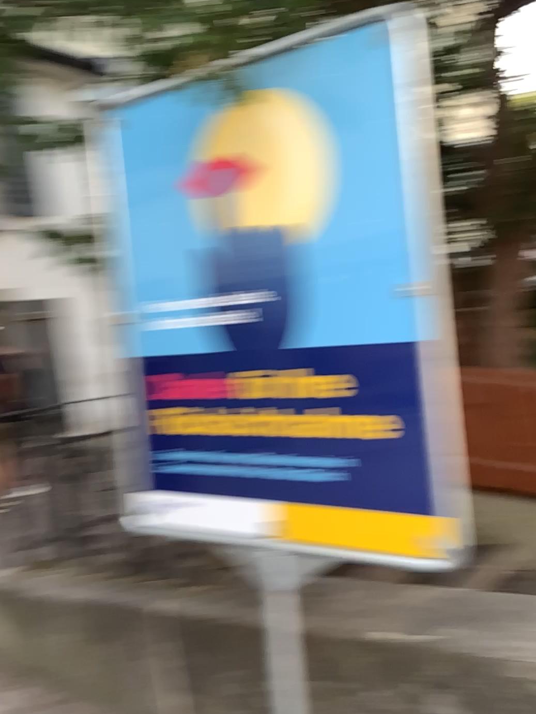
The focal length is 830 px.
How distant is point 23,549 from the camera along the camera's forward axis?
4.35m

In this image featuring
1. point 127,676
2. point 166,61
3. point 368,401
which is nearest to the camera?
point 368,401

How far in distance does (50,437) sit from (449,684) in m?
2.48

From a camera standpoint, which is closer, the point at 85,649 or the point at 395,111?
the point at 395,111

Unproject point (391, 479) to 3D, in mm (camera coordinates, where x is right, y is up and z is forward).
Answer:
(287, -283, 1932)

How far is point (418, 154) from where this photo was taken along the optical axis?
5.83 feet

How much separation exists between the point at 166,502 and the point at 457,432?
944 millimetres

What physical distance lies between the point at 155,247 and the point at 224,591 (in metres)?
1.51

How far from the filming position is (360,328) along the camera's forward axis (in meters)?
1.94

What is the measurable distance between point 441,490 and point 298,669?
127 centimetres

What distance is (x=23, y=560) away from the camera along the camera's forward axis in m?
4.36

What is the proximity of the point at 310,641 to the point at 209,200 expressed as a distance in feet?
4.96

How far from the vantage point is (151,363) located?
2.42m

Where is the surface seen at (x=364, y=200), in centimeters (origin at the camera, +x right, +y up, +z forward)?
(22, 36, 190)

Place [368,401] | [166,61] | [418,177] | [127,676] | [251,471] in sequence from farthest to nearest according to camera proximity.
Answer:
[127,676]
[166,61]
[251,471]
[368,401]
[418,177]

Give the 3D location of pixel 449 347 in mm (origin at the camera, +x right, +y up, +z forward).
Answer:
(405, 21, 1832)

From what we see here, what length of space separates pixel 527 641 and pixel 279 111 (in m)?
1.55

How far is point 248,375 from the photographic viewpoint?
219 centimetres

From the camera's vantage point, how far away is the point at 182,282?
7.57ft

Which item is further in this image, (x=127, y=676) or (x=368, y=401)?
(x=127, y=676)

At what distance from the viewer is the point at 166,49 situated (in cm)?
240

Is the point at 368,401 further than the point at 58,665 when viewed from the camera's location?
No

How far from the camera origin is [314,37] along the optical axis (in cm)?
190
